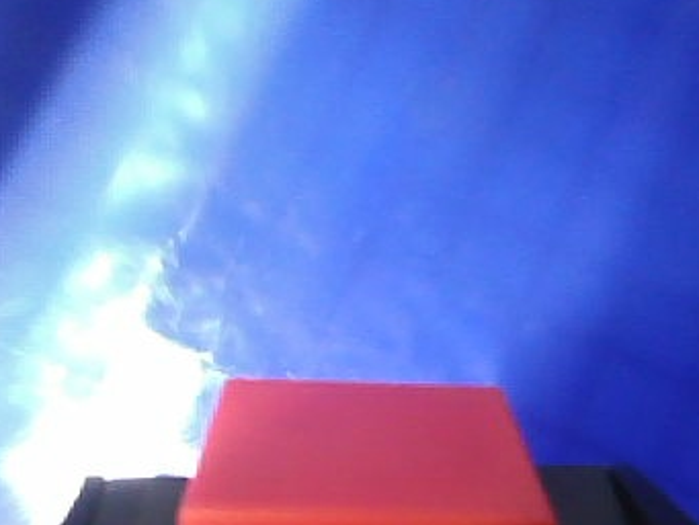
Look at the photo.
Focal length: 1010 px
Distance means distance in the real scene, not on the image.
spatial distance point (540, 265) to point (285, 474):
27.7 cm
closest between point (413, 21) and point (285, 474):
Point (285, 474)
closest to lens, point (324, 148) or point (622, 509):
Point (622, 509)
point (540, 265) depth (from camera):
36.1 cm
